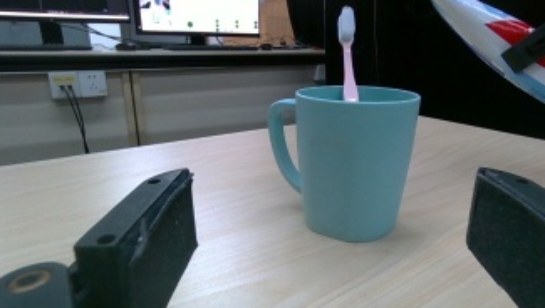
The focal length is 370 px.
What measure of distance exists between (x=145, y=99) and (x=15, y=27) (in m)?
0.847

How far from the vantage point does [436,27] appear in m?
1.369

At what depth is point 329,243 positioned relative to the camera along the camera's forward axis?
25.4 centimetres

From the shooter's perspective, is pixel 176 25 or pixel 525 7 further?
pixel 176 25

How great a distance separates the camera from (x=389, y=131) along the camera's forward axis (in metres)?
0.223

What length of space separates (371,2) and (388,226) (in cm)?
139.8

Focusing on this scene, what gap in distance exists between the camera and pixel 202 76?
152.9 centimetres

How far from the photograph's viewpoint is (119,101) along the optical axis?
1.370 m

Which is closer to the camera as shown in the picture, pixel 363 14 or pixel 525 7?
pixel 525 7

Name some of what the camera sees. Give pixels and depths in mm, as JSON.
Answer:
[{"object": "tube", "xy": [505, 30], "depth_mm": 310}, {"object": "mug", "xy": [351, 161], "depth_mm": 231}]

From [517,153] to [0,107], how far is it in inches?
53.48

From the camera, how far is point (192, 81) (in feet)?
4.958

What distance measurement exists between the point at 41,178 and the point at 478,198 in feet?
1.356

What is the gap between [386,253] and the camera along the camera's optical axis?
240 mm

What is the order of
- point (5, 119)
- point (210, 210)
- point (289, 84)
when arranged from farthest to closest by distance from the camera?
point (289, 84)
point (5, 119)
point (210, 210)

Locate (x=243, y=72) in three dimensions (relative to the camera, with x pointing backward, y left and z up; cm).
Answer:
(-162.7, 12.2, 35.7)

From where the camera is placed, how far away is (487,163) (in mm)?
420

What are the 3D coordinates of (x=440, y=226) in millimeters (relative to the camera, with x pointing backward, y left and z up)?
(-273, -131, -57)
